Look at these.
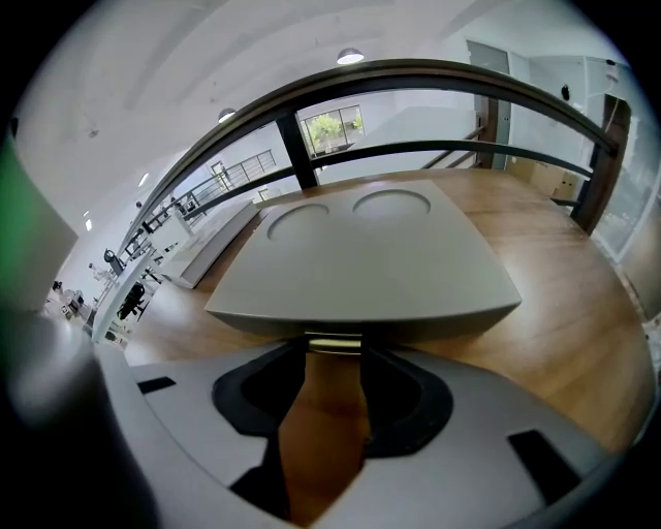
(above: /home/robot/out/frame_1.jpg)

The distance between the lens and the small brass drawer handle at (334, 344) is 0.096 m.
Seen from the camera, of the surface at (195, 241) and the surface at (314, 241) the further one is the surface at (195, 241).
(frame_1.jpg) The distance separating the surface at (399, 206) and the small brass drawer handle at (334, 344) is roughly 0.129 m.
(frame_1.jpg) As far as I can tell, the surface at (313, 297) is 0.102 m from the camera.
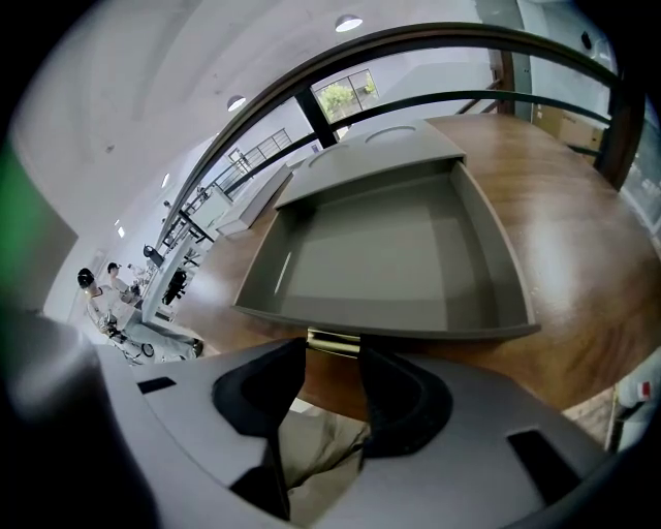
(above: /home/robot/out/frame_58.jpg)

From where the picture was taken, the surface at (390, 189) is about 0.185 m away.
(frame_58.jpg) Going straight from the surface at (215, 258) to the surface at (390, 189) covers 0.459 m.
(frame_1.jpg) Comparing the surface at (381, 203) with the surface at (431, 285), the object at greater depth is the surface at (381, 203).
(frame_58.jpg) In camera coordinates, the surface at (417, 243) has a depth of 0.132 m.
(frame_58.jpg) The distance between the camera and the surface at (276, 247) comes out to 0.204 m.
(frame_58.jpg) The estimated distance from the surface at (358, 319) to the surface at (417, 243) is 0.087 m.
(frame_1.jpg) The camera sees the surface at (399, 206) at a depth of 0.133 m.
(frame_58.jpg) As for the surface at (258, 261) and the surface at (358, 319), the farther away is the surface at (258, 261).
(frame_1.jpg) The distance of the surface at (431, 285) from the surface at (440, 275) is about 0.010 m.
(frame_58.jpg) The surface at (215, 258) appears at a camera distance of 0.381 m.
